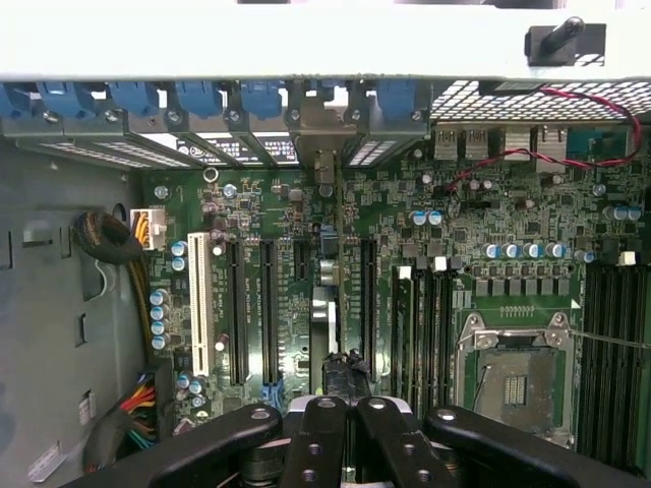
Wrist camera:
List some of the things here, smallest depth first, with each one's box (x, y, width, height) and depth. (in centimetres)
1. blue plastic clip: [37, 81, 60, 39], 12.0 cm
2. blue plastic clip: [175, 81, 48, 38], 12.2 cm
3. blue plastic clip: [108, 81, 51, 36], 12.2 cm
4. blue plastic clip: [241, 80, 41, 40], 12.3 cm
5. blue plastic clip: [376, 79, 40, 40], 12.3 cm
6. white expansion slot: [187, 233, 28, 143], 23.8 cm
7. blue capacitor: [150, 289, 19, 17], 24.1 cm
8. blue capacitor: [150, 305, 19, 16], 24.1 cm
9. blue capacitor: [151, 319, 17, 17], 24.1 cm
10. blue capacitor: [152, 333, 18, 18], 24.2 cm
11. black expansion slot: [259, 240, 21, 144], 24.5 cm
12. black memory slot: [293, 239, 17, 42], 24.6 cm
13. blue capacitor: [176, 372, 15, 17], 24.6 cm
14. black memory slot: [360, 239, 17, 142], 24.8 cm
15. black memory slot: [436, 273, 18, 133], 24.9 cm
16. green motherboard: [143, 141, 508, 324], 24.9 cm
17. black memory slot: [227, 242, 22, 143], 25.0 cm
18. black expansion slot: [577, 263, 71, 208], 25.2 cm

